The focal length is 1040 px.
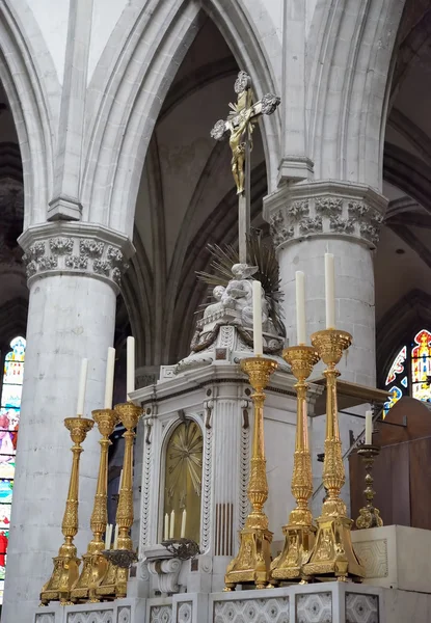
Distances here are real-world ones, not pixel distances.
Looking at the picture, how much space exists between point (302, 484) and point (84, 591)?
1.80m

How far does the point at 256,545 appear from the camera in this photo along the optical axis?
449cm

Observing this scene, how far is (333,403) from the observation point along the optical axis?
4.53 metres

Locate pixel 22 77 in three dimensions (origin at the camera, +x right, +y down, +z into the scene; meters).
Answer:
(-2.19, -2.65, 11.78)

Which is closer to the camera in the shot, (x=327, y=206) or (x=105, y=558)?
(x=105, y=558)

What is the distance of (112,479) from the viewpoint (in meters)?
19.5

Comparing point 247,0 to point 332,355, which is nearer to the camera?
point 332,355

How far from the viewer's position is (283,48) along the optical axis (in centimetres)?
1056

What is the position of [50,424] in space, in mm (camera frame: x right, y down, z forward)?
(-1646, 1123, 10367)

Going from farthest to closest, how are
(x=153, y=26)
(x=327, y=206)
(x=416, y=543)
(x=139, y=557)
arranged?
(x=153, y=26)
(x=327, y=206)
(x=139, y=557)
(x=416, y=543)

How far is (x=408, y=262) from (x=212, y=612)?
16642 millimetres

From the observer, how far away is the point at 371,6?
412 inches

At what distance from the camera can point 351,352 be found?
9469mm

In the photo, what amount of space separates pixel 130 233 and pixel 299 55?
263 cm

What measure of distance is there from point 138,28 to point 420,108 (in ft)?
17.4

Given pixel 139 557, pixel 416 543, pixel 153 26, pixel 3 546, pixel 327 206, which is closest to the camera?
pixel 416 543

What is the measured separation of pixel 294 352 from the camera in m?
4.62

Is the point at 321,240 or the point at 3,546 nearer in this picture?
the point at 321,240

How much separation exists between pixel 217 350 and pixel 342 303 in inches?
181

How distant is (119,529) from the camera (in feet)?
18.3

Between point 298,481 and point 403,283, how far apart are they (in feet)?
55.7

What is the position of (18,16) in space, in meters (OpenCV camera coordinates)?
(-2.26, -3.38, 11.89)

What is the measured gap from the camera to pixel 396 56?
11.0 metres
